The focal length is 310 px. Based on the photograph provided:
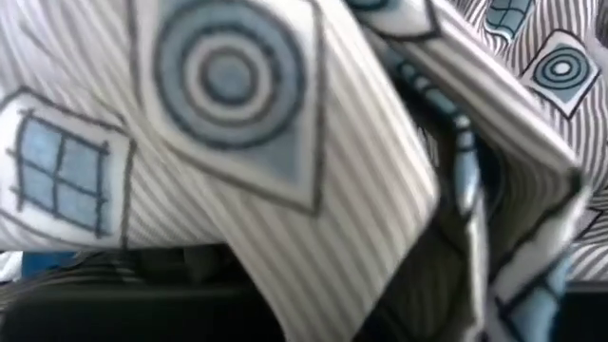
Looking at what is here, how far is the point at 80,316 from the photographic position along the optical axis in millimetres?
36

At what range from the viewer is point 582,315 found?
0.037 metres

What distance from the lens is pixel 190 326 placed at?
0.120ft

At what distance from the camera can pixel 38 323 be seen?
36mm

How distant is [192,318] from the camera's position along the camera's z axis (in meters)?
0.036

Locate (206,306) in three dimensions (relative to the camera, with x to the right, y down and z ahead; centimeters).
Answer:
(-1.1, 1.6, 3.6)

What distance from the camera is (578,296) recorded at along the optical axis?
3.6 cm

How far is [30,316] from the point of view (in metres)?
0.036

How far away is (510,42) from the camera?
0.201 m

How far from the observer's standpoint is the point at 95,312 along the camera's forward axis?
3.6 centimetres
